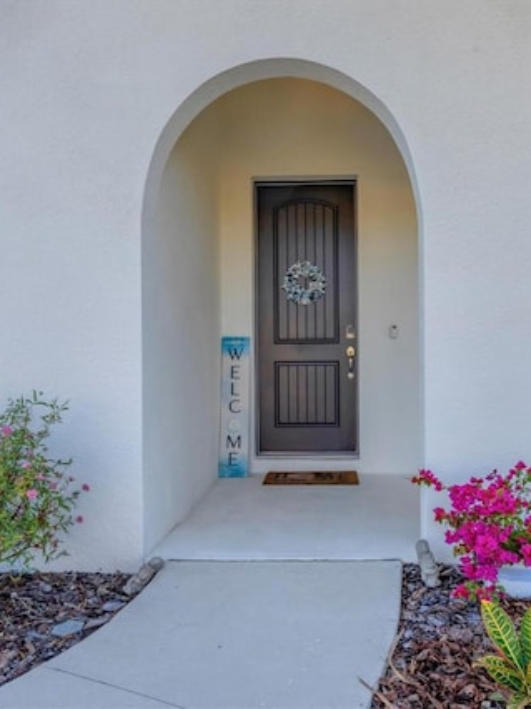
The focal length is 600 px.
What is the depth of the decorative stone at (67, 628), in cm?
271.1
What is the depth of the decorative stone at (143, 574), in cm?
311.6
